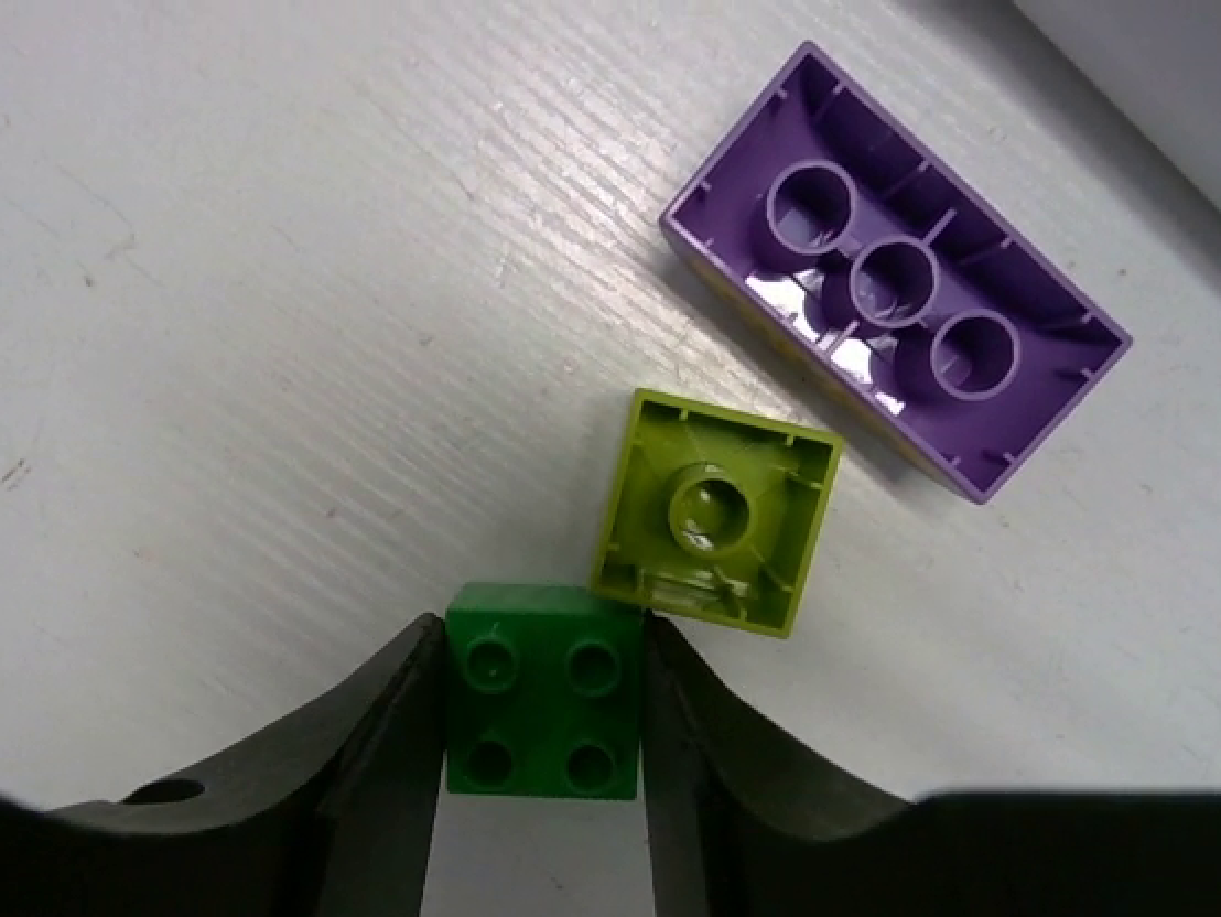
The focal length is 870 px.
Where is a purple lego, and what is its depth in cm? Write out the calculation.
Location: (825, 219)
Edge pixels: (730, 135), (1052, 428)
Apparent size = sqrt((1052 - 730)**2 + (428 - 135)**2) = 435 px
Actual size ~ 6.4 cm
Depth = focal length * actual size / apparent size = 870 * 6.4 / 435 = 12.8 cm
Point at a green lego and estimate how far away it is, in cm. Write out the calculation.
Location: (721, 490)
Edge pixels: (614, 490), (815, 539)
Apparent size = sqrt((815 - 614)**2 + (539 - 490)**2) = 207 px
Actual size ~ 3.1 cm
Depth = focal length * actual size / apparent size = 870 * 3.1 / 207 = 13.0 cm
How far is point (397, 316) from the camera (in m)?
0.147
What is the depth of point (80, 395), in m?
0.151
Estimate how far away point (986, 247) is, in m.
0.125
